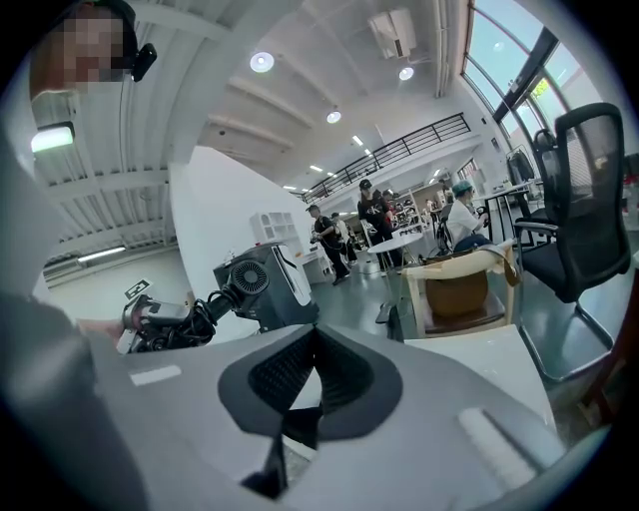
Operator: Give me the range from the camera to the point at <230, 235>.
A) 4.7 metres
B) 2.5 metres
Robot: B
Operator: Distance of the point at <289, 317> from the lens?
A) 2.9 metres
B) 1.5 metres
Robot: B
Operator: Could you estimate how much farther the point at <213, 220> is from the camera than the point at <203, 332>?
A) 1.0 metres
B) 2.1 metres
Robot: B
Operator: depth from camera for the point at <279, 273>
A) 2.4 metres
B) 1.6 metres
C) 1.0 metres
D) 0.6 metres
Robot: B
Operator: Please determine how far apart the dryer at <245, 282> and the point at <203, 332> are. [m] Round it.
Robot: 0.1 metres
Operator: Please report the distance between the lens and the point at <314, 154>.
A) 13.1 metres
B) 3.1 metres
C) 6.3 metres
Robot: C
